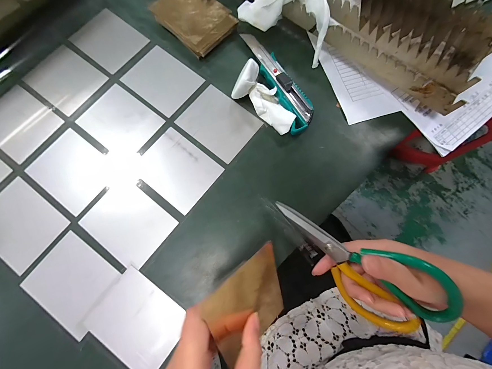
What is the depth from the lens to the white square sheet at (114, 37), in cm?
33.1
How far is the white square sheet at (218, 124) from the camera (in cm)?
30.0
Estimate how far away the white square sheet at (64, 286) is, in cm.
25.3
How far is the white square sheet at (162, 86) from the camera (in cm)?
31.3
